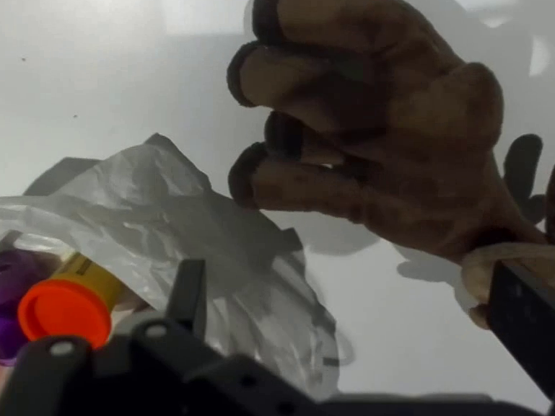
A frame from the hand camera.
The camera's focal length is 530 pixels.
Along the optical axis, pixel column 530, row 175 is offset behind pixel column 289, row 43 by 5.8 cm.
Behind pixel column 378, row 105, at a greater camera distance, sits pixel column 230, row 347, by 4.7 cm.
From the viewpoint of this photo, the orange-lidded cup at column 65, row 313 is 28.9 cm away.
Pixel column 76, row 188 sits 24.7 cm from the camera.
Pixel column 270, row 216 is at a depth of 31.3 cm.
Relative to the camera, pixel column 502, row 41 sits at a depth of 26.3 cm.
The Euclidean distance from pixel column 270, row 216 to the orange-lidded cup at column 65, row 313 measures 12.8 cm.
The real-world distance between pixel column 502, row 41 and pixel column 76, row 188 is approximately 21.8 cm.
